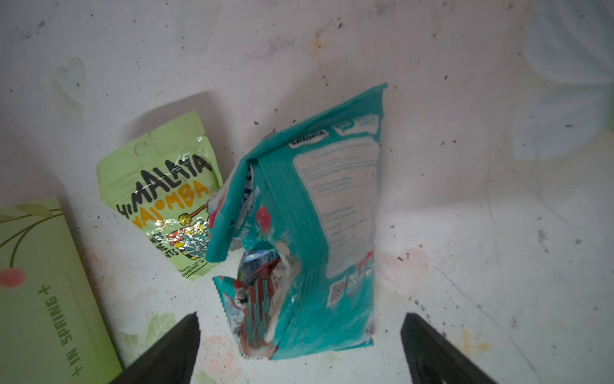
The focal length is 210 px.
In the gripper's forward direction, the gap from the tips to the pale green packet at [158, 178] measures 76 millimetres.
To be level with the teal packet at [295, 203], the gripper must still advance 20 millimetres.
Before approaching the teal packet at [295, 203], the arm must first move 1 millimetre left and 46 millimetres up.
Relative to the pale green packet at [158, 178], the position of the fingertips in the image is lower.
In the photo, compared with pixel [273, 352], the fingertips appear higher.
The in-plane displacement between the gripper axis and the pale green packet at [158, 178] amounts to 94 millimetres left and 37 millimetres up.
